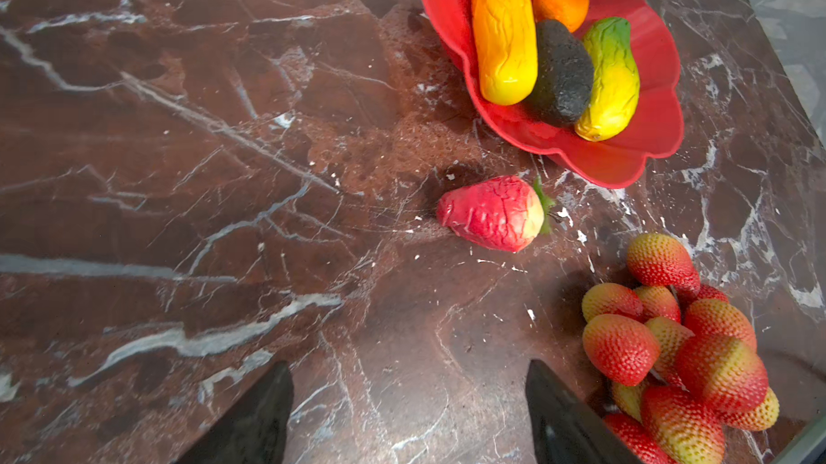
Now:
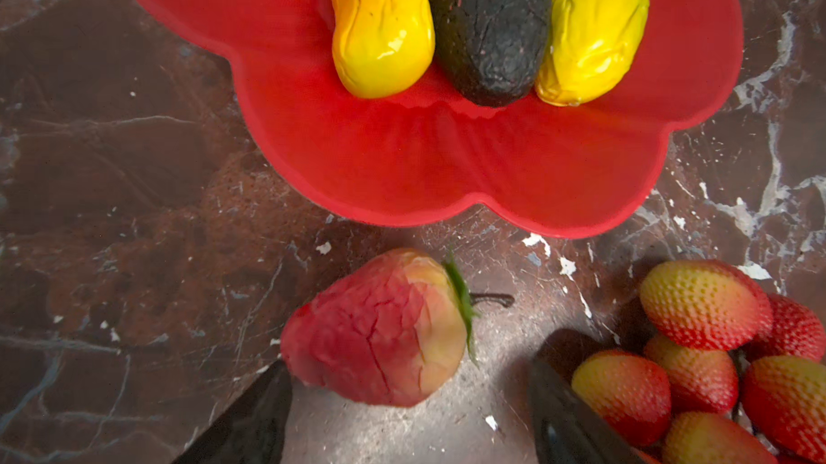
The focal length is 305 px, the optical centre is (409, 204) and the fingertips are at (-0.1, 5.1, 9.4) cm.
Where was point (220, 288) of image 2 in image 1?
[394, 177]
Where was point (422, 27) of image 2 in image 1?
[533, 74]
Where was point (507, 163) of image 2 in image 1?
[568, 146]
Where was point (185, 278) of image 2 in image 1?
[378, 166]
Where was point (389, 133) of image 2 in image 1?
[500, 123]
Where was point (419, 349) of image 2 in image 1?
[526, 209]
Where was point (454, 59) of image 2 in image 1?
[542, 95]
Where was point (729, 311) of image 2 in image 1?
[677, 258]
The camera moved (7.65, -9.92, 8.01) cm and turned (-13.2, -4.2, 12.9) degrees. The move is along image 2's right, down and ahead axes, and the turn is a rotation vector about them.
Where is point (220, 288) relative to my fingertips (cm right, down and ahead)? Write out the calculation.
In image 1: (394, 177)
Lens distortion: small
Without the rotation = (394, 177) rotated by (13.2, 4.2, -12.9) degrees = (402, 106)
Disparity in x = 402 - 220 = 182 px
Pixels from centre = 402 - 409 = -7 px
Depth = (focal length · move right - pixels from centre · move ahead) / disparity = (305 · 7.65 - (-7) · 8.01) / 182 = (2333.25 - (-56.07)) / 182 = 2389.32 / 182 = 13.1 cm
Right of the camera ≈ -8.1 cm
Down from the camera ≈ 3.4 cm
From the fingertips = (right, down, depth) - fingertips = (-8.1, 3.4, 13.1) - (-0.1, 5.1, 9.4) = (-8.0, -1.7, 3.7) cm
Between the fingers? no
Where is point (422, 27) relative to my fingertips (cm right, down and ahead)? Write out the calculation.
In image 1: (533, 74)
Lens distortion: small
Without the rotation = (533, 74) rotated by (13.2, 4.2, -12.9) degrees = (534, -60)
Disparity in x = 534 - 422 = 112 px
Pixels from centre = 534 - 409 = 125 px
Depth = (focal length · move right - pixels from centre · move ahead) / disparity = (305 · 7.65 - 125 · 8.01) / 112 = (2333.25 - 1001.25) / 112 = 1332 / 112 = 11.9 cm
Right of the camera ≈ 0.5 cm
Down from the camera ≈ -6.5 cm
From the fingertips = (right, down, depth) - fingertips = (0.5, -6.5, 11.9) - (-0.1, 5.1, 9.4) = (0.6, -11.6, 2.5) cm
Between the fingers? no
